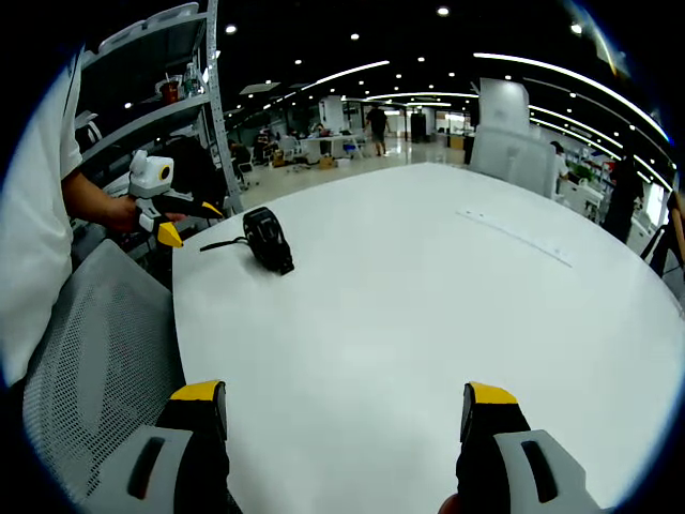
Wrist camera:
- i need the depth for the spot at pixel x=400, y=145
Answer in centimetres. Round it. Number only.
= 484
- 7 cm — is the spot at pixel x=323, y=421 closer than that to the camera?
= No.
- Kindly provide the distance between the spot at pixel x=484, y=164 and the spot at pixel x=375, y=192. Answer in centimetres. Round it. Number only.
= 75
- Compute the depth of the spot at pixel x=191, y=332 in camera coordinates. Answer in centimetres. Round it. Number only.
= 24
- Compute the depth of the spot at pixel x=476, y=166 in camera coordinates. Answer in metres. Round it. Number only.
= 0.92
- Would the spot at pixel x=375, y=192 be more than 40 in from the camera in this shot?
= No.
